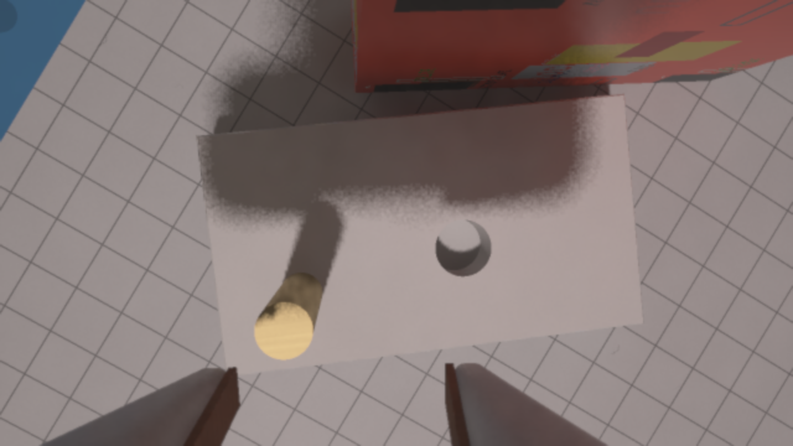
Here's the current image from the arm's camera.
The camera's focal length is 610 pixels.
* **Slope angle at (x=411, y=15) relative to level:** 90°
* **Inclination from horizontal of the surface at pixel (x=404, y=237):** 0°
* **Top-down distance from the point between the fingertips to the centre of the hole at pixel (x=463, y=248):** 0.04 meters
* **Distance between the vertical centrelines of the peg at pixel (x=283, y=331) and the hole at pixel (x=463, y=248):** 0.05 meters
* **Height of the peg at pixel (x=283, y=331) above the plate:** 0.04 meters
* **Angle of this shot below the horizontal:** 85°
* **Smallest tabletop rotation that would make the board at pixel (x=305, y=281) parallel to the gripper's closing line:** 5°
